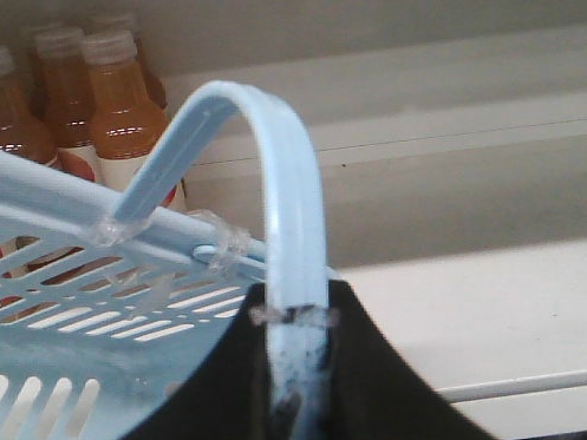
**Tell me the distance between the camera and the basket seen at (76, 306). Answer in millimeters. Roughly is fine. Return JSON.**
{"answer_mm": 249}

**Which one is closer to the lens, the spot at (271, 412) or the spot at (207, 46), in this image? Return JSON.**
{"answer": "spot at (271, 412)"}

**Which one is closer to the lens, the spot at (585, 375) or the spot at (470, 295), in this image? Return JSON.**
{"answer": "spot at (585, 375)"}

**Can you tell how far the spot at (504, 303) is from the camera, in millimeters? Roughly is fine. Return JSON.**
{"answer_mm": 431}

